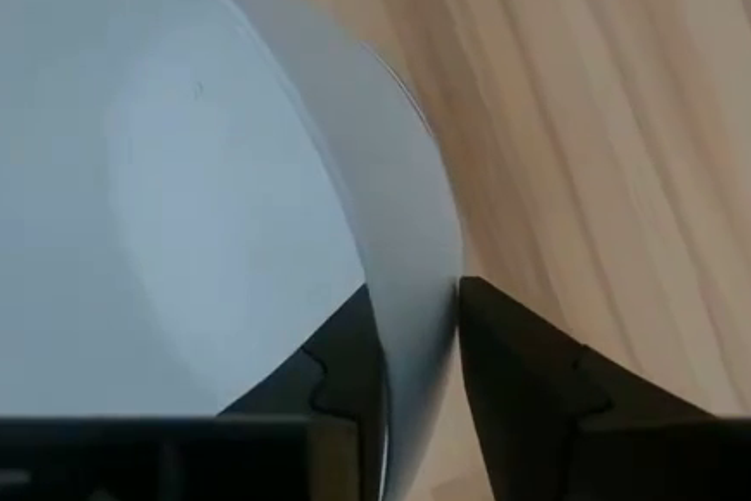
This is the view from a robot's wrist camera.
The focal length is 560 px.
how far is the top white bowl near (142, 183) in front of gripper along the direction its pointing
0.055 m

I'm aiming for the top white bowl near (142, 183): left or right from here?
left

